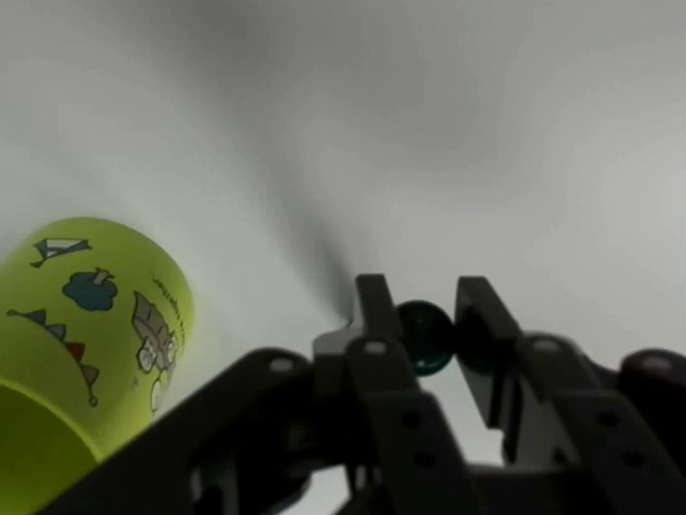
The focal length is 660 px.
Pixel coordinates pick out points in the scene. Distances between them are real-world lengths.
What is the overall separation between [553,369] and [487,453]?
0.21 meters

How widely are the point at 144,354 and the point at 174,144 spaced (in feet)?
0.26

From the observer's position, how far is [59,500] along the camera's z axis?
87mm

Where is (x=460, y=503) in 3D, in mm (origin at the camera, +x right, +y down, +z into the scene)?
(14, 29, 80)

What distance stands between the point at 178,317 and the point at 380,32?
140 millimetres

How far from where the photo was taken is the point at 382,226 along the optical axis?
260 millimetres

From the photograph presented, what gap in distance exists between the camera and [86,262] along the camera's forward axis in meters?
0.24

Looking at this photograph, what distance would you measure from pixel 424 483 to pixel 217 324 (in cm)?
22.0

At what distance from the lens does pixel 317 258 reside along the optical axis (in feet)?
0.89

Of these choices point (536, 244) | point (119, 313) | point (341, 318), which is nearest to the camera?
point (119, 313)

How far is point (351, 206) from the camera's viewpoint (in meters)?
0.26

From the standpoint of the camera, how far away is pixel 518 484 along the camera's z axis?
96 millimetres

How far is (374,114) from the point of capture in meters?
0.24

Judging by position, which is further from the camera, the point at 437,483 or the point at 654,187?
the point at 654,187

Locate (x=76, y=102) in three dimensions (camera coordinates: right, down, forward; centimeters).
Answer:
(-10.0, -5.8, 24.3)

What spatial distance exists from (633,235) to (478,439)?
12.2 centimetres

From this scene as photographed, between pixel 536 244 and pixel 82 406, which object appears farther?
pixel 536 244

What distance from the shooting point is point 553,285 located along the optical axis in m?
0.27

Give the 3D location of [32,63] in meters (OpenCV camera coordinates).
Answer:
(-0.114, -0.071, 0.236)

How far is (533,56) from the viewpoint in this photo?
0.22 metres

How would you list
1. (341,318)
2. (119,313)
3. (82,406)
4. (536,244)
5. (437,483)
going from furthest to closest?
1. (341,318)
2. (536,244)
3. (119,313)
4. (82,406)
5. (437,483)

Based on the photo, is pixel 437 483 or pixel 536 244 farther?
pixel 536 244

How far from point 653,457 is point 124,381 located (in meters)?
0.18
